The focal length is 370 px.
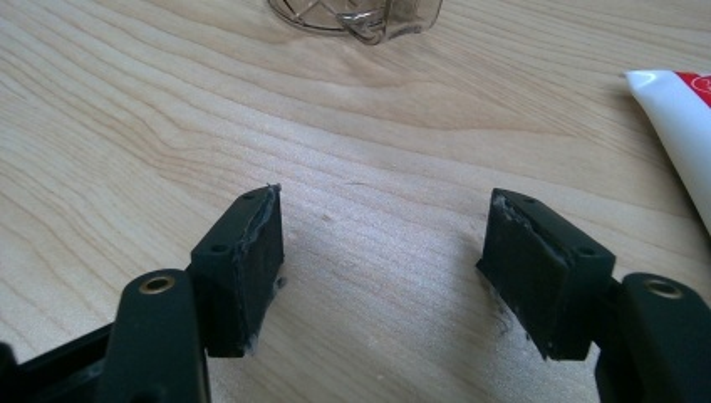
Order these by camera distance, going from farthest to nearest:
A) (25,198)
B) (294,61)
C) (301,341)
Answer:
(294,61), (25,198), (301,341)

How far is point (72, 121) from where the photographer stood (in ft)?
0.43

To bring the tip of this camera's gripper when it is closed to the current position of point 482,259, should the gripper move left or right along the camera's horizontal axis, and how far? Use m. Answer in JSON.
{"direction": "right", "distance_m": 0.028}

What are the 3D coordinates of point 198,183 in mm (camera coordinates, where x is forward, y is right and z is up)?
(119, -51, 6)

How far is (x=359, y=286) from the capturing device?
0.338 ft

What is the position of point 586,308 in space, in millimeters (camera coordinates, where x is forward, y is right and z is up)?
(67, 42, -20)

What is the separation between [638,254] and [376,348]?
0.273 feet

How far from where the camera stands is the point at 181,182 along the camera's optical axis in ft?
0.39

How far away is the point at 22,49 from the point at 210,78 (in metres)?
0.08

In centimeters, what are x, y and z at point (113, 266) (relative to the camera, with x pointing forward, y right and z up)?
(10.5, -7.0, -1.9)

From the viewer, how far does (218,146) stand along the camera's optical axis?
0.13 meters

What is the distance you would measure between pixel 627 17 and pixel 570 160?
9.4 centimetres

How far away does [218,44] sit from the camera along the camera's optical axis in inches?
6.01

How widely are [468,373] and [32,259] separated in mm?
127

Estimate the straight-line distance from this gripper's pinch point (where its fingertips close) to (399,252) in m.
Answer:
0.01

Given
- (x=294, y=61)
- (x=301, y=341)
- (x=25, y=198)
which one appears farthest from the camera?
(x=294, y=61)

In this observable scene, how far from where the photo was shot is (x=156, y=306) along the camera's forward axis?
0.06 metres

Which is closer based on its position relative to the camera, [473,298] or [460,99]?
[473,298]

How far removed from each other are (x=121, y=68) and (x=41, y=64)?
0.03 m

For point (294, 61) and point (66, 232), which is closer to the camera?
point (66, 232)

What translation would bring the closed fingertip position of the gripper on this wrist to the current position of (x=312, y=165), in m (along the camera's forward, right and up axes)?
(0.011, -0.023, 0.019)

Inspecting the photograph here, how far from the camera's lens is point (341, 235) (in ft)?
0.36

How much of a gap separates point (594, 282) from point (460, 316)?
41 millimetres

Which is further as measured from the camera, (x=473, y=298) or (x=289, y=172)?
(x=289, y=172)

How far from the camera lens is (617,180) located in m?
0.12

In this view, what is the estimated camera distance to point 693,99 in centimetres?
11.4

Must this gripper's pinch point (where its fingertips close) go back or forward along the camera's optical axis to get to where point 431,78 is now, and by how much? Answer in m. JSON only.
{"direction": "forward", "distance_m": 0.031}
